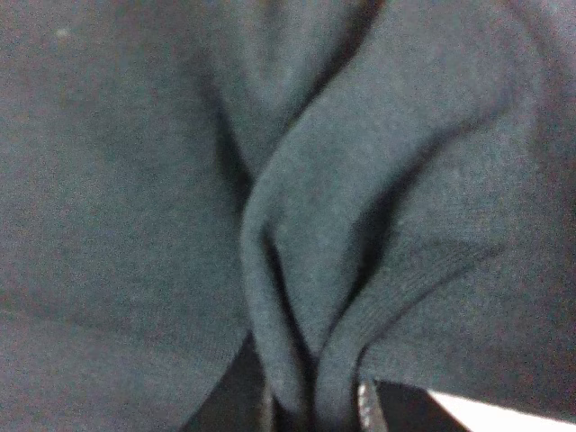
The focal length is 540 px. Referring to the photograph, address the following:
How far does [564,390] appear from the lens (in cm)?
9.5

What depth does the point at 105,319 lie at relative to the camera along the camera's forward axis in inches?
5.00

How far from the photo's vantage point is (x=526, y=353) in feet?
0.346

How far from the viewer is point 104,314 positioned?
127mm

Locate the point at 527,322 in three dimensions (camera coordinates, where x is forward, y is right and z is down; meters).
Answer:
(0.108, 0.048, 0.020)

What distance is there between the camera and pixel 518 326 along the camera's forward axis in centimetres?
10.8

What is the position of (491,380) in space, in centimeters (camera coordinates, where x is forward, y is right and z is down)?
(10.2, 3.8, 3.0)

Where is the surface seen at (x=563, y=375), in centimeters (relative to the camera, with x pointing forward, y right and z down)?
(9.5, 4.8, 2.7)

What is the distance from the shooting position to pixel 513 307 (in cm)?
10.8

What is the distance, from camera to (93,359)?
0.103m

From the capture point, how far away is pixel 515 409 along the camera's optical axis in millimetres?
110

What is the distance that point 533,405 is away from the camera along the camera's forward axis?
0.342ft
